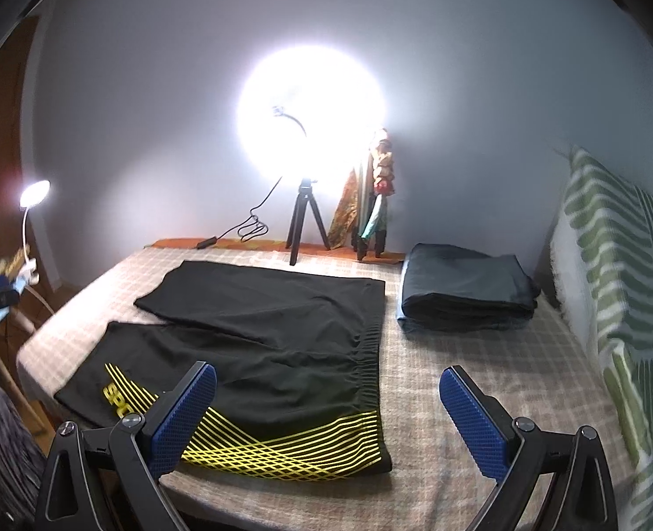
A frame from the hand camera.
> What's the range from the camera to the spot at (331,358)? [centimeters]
34.1 cm
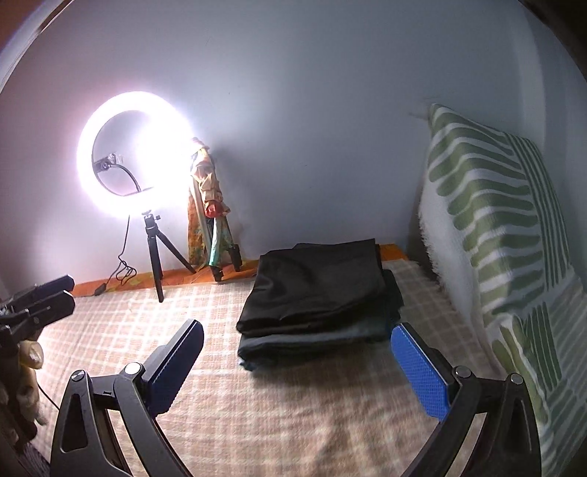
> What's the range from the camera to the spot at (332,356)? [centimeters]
33.2 cm
